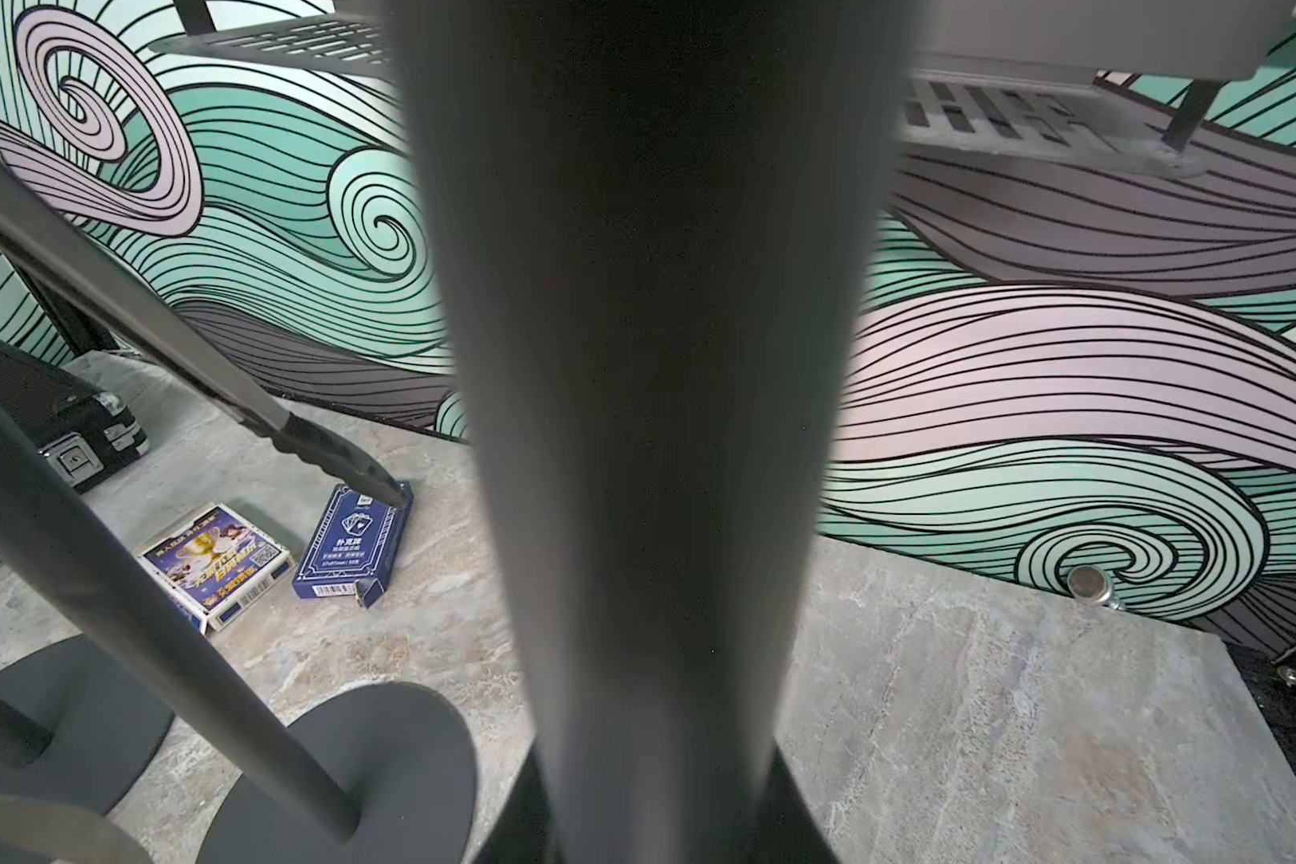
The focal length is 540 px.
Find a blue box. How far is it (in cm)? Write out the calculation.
Position in the image: (354, 547)
Endpoints: (316, 528), (396, 552)
Apparent span = √((396 - 316)² + (552 - 528)²) = 84 px
True span ≈ 6.6 cm
Depth = focal length × true span / apparent span = 540 × 6.6 / 84 = 42.4 cm
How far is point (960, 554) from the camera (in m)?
0.451
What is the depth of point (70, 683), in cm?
34.1
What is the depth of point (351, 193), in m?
0.452
